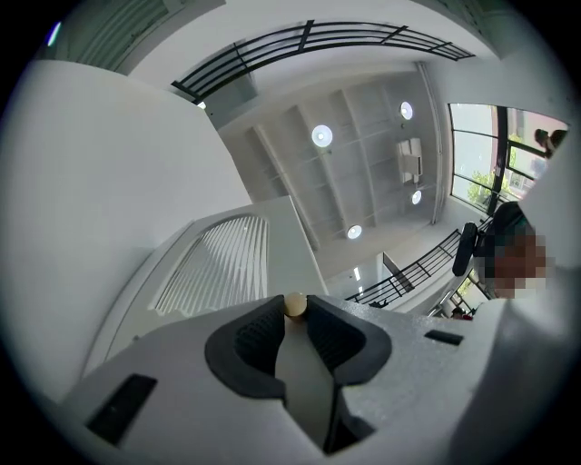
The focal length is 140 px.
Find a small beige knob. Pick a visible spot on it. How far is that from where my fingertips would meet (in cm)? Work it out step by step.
Where the fingertips would meet: pixel (302, 292), depth ~ 11.0 cm
Small beige knob: pixel (294, 303), depth ~ 8.6 cm
Ahead = object depth - fingertip depth = 8.6 - 11.0 = -2.4 cm
Right of the fingertips ~ -0.7 cm
Down from the fingertips ~ -0.3 cm
Total distance = sqrt(ahead**2 + right**2 + down**2) = sqrt((-2.4)**2 + (-0.7)**2 + (-0.3)**2) = 2.5 cm
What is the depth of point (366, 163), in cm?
421.2
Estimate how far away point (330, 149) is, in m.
3.957
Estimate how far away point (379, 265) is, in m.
5.548
